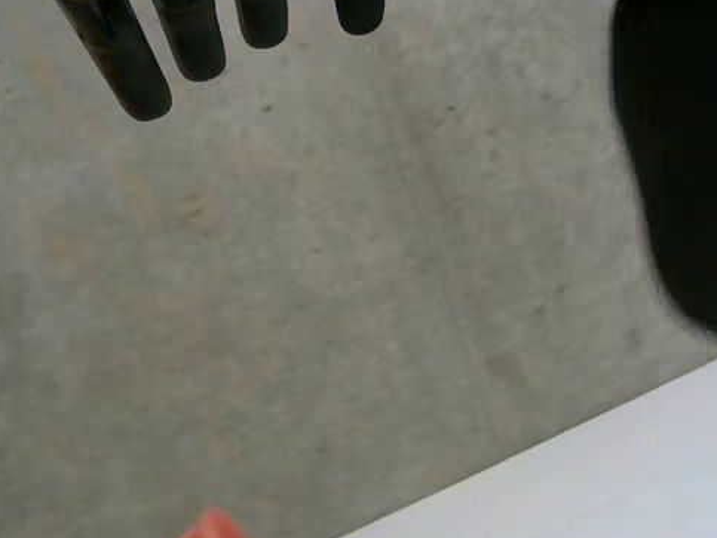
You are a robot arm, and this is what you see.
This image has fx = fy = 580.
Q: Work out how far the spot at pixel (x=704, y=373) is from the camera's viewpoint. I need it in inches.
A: Close to 28.9 inches.
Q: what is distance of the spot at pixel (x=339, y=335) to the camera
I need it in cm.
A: Its depth is about 67.8 centimetres.
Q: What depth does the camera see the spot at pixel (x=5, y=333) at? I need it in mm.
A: Its depth is about 617 millimetres.
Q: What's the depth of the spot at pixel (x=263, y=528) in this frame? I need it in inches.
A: It's about 26.1 inches away.
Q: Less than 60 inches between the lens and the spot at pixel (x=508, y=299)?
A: Yes.
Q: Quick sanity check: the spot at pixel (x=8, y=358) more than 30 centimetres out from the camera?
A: Yes.
